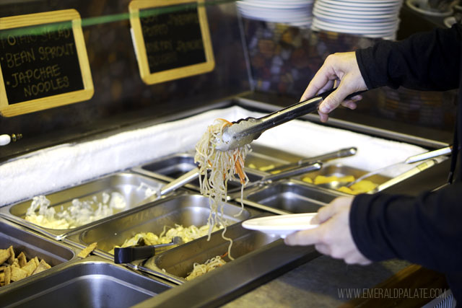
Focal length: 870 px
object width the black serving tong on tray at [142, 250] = 0.03 meters
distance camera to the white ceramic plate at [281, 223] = 1.30 meters
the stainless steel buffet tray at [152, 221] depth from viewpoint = 1.72 meters
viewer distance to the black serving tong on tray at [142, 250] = 1.46 meters
